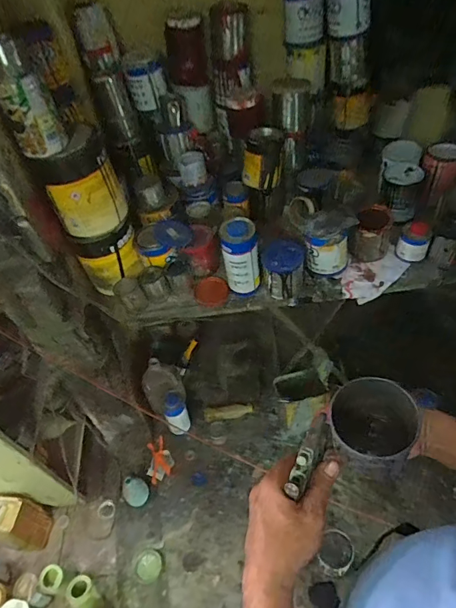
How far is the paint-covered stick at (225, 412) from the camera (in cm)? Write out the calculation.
Edges: (204, 415), (253, 409)
Actual span ≈ 19.5 cm
Apparent span = √((253 − 204)² + (415 − 409)²) = 49 px
Focal length ≈ 420 px
Distance = focal length × actual span ÷ apparent span = 420 × 19.5 ÷ 49 = 167.1 cm
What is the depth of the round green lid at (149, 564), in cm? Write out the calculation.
Edges: (149, 548), (149, 583)
Actual span ≈ 11.3 cm
Apparent span = 583 − 548 = 35 px
Distance = focal length × actual span ÷ apparent span = 420 × 11.3 ÷ 35 = 135.6 cm
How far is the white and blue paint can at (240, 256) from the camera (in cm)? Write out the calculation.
Edges: (236, 217), (246, 296)
Actual span ≈ 19.5 cm
Apparent span = √((246 − 236)² + (296 − 217)²) = 80 px
Distance = focal length × actual span ÷ apparent span = 420 × 19.5 ÷ 80 = 102.4 cm
